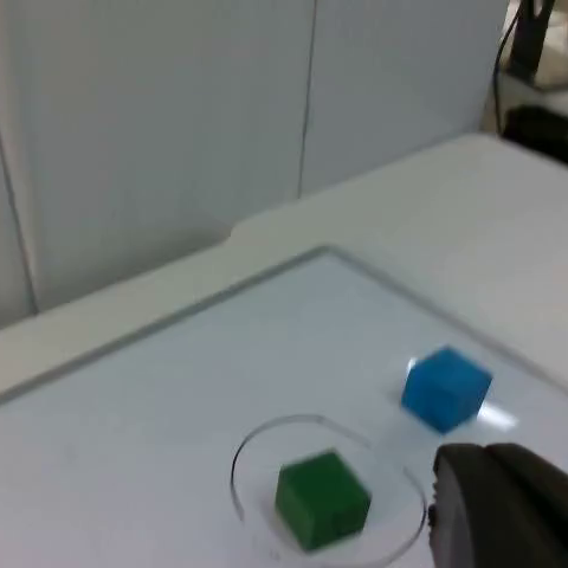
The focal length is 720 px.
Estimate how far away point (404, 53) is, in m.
0.99
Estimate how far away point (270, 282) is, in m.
0.82
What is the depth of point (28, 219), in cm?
76.2
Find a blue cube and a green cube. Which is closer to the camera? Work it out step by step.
Blue cube: pixel (446, 385), depth ≈ 61.6 cm
Green cube: pixel (323, 503), depth ≈ 52.2 cm
Depths: 52.2 < 61.6
Closer to the camera: green cube
